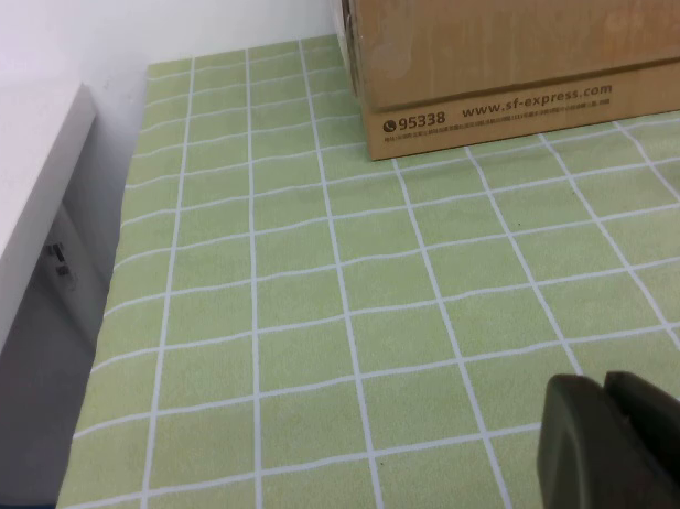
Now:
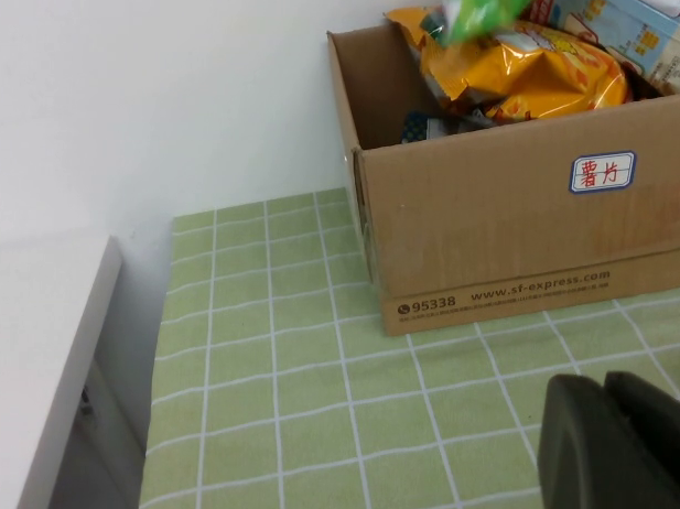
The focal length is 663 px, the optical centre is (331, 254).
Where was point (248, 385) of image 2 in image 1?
[223, 206]
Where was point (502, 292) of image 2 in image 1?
[495, 108]
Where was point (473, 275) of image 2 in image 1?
[465, 83]
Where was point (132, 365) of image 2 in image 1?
[112, 235]
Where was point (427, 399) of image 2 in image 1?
[411, 212]
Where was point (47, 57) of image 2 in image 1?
out of view
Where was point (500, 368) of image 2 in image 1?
[490, 184]
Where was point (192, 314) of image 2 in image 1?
[165, 148]
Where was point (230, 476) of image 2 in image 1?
[201, 282]
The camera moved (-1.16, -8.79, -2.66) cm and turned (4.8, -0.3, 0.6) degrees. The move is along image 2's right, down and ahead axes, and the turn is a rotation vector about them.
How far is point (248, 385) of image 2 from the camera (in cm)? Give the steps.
In image 1: (223, 206)
Lens distortion: small
With the camera's turn undone = (223, 206) rotated by (-4.8, 0.3, -0.6) degrees = (227, 263)
Shift in y = 263 − 385 = -122 px
Pixels from centre = 263 − 254 = 9 px
Depth = (focal length × move down − pixels from centre × move ahead) ÷ shift = (663 × (-8.79) − 9 × (-2.66)) ÷ (-122) = (-5827.77 − (-23.94)) ÷ (-122) = -5803.83 ÷ (-122) = 47.6 cm
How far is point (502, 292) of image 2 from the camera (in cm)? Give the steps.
In image 1: (495, 108)
Lens distortion: small
With the camera's turn undone = (495, 108) rotated by (-4.8, 0.3, -0.6) degrees = (495, 163)
Shift in y = 163 − 292 = -129 px
Pixels from centre = 163 − 254 = -91 px
Depth = (focal length × move down − pixels from centre × move ahead) ÷ shift = (663 × (-8.79) − (-91) × (-2.66)) ÷ (-129) = (-5827.77 − 242.06) ÷ (-129) = -6069.83 ÷ (-129) = 47.1 cm
